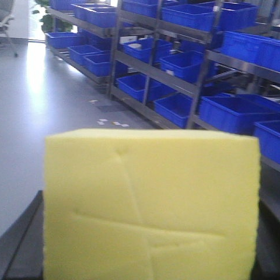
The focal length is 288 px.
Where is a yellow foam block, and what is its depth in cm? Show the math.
Pixel: (150, 204)
Edges: (44, 204), (257, 206)
Span in the image = √((257 - 44)² + (206 - 204)²) = 213 px
Actual span ≈ 6.1 cm
Distance = focal length × actual span / span in the image = 288 × 6.1 / 213 = 8.2 cm
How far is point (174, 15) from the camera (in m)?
2.099
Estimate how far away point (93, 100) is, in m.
3.045
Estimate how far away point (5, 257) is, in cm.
7.8
